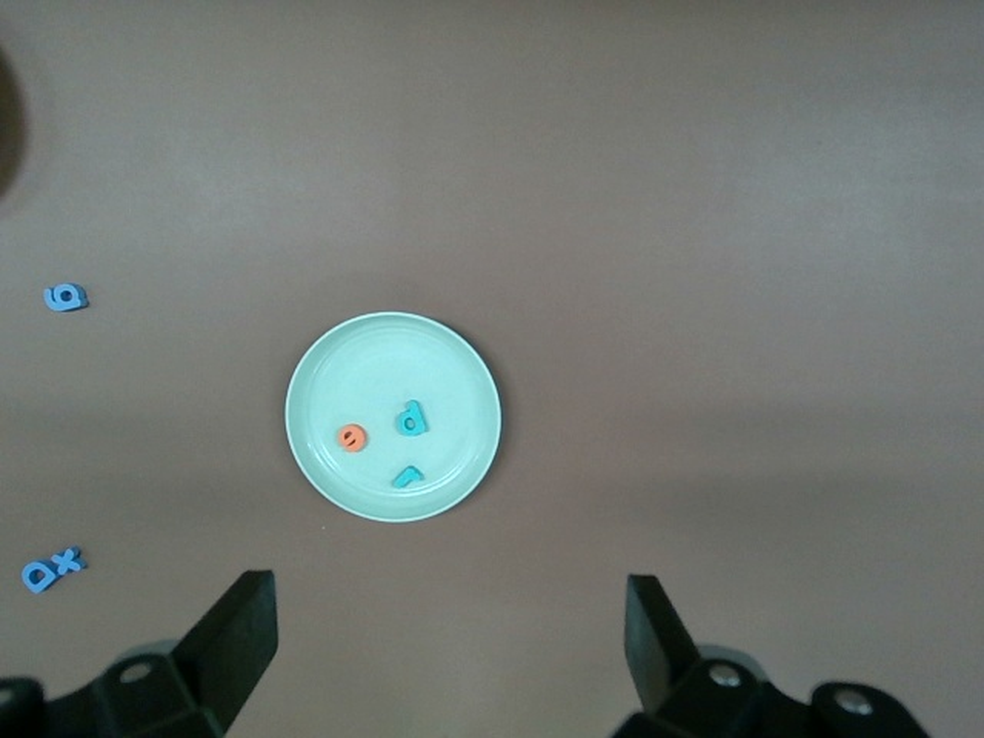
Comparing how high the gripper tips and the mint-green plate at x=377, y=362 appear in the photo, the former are lower.
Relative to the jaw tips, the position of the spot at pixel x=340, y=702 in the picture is lower.
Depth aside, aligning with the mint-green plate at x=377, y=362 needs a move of 9.6 centimeters to the left and 2.2 centimeters up.
